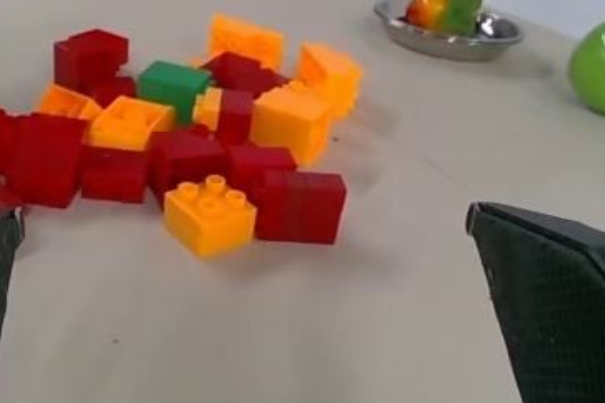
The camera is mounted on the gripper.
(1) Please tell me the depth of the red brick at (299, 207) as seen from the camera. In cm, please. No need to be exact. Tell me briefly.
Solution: From where the picture was taken, the red brick at (299, 207) is about 31 centimetres away.
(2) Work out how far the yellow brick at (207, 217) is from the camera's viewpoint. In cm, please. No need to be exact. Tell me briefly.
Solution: Looking through the camera, the yellow brick at (207, 217) is about 30 centimetres away.
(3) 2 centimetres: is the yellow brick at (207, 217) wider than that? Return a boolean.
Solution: true
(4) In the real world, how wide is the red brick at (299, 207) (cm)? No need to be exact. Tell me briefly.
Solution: The span of the red brick at (299, 207) from edge to edge is 4 centimetres.
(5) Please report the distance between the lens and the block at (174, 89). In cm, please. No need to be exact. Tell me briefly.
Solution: The camera is separated from the block at (174, 89) by 39 centimetres.
